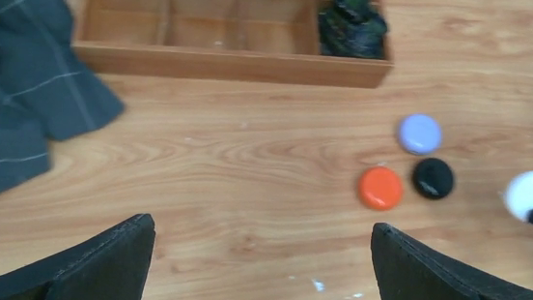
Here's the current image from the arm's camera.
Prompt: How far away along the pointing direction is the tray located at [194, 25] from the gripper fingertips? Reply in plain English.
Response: Along where the gripper points, the separation between its tips and the tray located at [194, 25] is 14.0 inches.

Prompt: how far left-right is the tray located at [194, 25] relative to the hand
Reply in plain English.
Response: Lining my fingers up with the tray located at [194, 25] takes a sideways move of 3.5 inches to the left.

